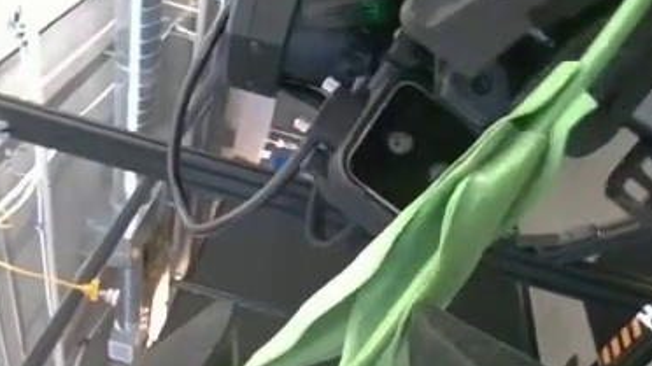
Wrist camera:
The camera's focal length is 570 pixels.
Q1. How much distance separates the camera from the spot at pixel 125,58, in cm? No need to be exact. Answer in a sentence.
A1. Seen from the camera, the spot at pixel 125,58 lies at a depth of 403 centimetres.

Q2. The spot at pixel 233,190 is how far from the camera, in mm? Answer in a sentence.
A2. In camera coordinates, the spot at pixel 233,190 has a depth of 590 millimetres.

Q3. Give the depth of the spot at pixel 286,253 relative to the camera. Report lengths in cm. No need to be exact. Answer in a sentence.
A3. From the lens, the spot at pixel 286,253 is about 276 centimetres away.

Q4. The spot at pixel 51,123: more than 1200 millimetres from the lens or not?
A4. no

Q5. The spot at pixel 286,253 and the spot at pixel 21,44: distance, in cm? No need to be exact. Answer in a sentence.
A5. The estimated distance from the spot at pixel 21,44 to the spot at pixel 286,253 is 193 centimetres.

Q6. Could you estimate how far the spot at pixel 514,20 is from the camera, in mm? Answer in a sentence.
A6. The distance from the camera to the spot at pixel 514,20 is 148 millimetres.

